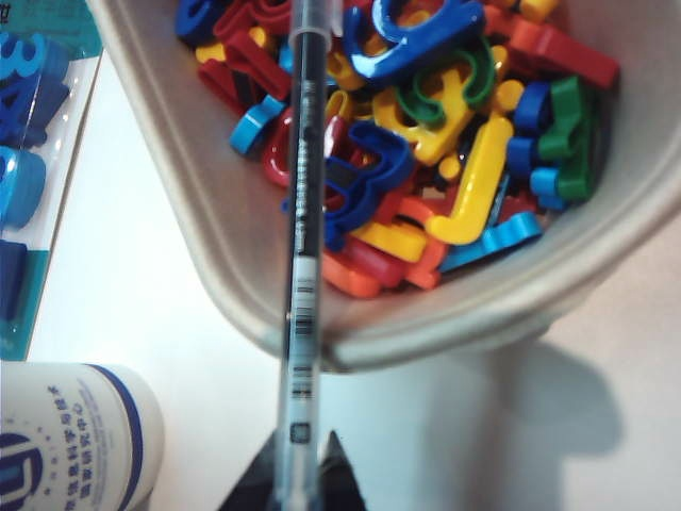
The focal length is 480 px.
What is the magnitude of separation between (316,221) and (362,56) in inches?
1.83

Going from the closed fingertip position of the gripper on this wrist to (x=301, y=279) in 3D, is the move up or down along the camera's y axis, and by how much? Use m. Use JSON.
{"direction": "up", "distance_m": 0.034}

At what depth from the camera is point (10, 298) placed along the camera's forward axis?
196 mm

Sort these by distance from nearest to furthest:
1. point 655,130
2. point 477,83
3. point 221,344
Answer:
point 655,130
point 477,83
point 221,344

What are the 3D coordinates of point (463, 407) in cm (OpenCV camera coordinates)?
(3.1, 4.1, 13.3)

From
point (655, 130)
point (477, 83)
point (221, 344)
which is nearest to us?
point (655, 130)

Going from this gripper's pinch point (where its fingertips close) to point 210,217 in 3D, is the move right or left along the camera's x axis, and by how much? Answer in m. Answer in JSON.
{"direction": "left", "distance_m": 0.024}

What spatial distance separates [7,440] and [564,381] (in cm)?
13.7

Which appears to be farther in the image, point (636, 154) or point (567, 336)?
point (567, 336)

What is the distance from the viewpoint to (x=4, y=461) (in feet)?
0.367

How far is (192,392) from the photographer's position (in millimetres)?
164

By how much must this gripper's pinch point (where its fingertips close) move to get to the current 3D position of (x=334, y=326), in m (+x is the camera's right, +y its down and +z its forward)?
(0.006, -0.023, 0.008)

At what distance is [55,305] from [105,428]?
0.071 meters

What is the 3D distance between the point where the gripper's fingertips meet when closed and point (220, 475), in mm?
78

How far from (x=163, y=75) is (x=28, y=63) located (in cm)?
10.3

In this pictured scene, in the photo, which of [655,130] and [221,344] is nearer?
[655,130]

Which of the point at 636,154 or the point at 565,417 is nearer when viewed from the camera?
the point at 636,154

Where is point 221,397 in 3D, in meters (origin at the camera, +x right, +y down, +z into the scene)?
(-0.042, 0.046, 0.160)

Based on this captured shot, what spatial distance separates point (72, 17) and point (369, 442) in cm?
20.5

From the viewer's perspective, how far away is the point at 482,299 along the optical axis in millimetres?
88

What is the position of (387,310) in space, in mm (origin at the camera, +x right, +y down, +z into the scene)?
(9, 12, 112)

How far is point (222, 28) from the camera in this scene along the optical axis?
136 mm

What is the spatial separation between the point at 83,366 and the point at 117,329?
2.1 cm

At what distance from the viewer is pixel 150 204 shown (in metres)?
0.179

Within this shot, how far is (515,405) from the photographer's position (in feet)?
0.421

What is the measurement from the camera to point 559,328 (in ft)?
0.415

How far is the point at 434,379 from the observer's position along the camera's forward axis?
13.6 cm
